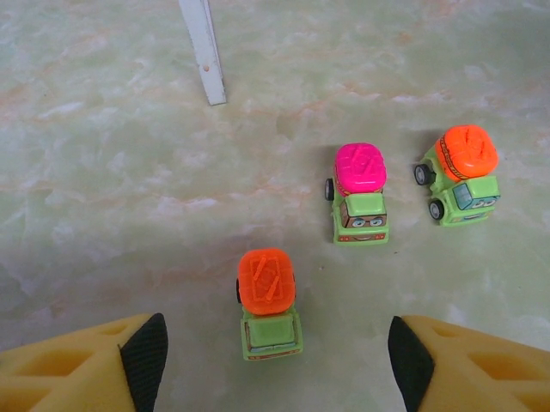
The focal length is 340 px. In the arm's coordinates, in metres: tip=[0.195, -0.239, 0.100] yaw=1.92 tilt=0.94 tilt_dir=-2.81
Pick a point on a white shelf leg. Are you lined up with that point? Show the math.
White shelf leg: pixel (198, 26)
Where the gripper would land if it went straight down: (275, 328)
Gap right in the picture: about -0.043 m
Gap up in the picture: about 0.142 m
Picture right, in the arm's axes = (cos(yaw), sin(yaw)) = (cos(1.92), sin(1.92)) = (-0.342, 0.940)
Picture up, in the arm's axes = (-sin(yaw), cos(yaw)) = (-0.940, -0.342)
Move = gap right * picture right + gap up * picture up = -0.043 * (-0.342, 0.940) + 0.142 * (-0.940, -0.342) = (-0.119, -0.089) m
Target = tip + move = (0.195, -0.239) + (-0.119, -0.089) = (0.076, -0.328) m
Length of the move = sqrt((-0.119)^2 + (-0.089)^2) = 0.149 m
Lined up (within 0.02 m)? 0.149 >= 0.02, so no
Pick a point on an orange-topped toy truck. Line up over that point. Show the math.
Orange-topped toy truck: pixel (455, 167)
Where the gripper would land if it went straight down: (275, 328)
Gap right in the picture: about 0.093 m
Gap up in the picture: about 0.080 m
Picture right, in the arm's axes = (cos(yaw), sin(yaw)) = (cos(1.92), sin(1.92)) = (-0.342, 0.940)
Picture up, in the arm's axes = (-sin(yaw), cos(yaw)) = (-0.940, -0.342)
Move = gap right * picture right + gap up * picture up = 0.093 * (-0.342, 0.940) + 0.080 * (-0.940, -0.342) = (-0.107, 0.060) m
Target = tip + move = (0.195, -0.239) + (-0.107, 0.060) = (0.088, -0.179) m
Length of the move = sqrt((-0.107)^2 + 0.060^2) = 0.123 m
Lined up before the move (within 0.02 m)? 0.123 >= 0.02, so no
